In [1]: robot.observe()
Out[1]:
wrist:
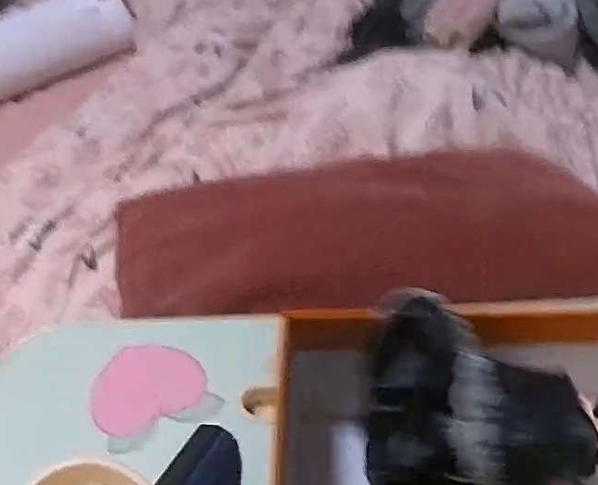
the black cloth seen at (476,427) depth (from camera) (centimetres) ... 14.6
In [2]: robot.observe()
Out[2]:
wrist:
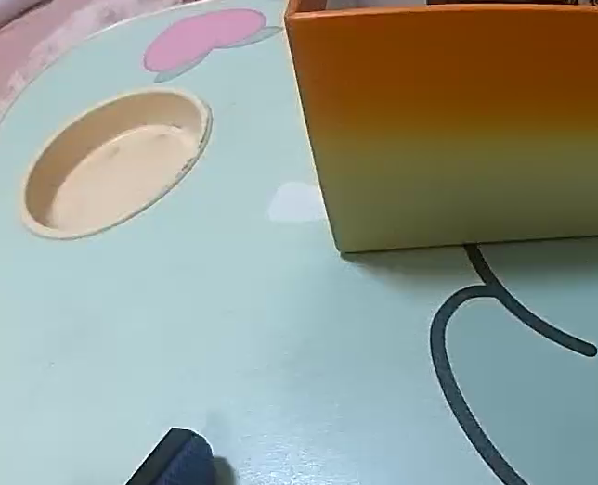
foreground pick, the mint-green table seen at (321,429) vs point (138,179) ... mint-green table seen at (321,429)
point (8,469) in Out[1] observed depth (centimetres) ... 22.5
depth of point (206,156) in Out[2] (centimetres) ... 18.8
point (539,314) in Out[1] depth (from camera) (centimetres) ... 19.5
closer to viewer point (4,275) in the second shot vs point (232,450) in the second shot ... point (232,450) in the second shot
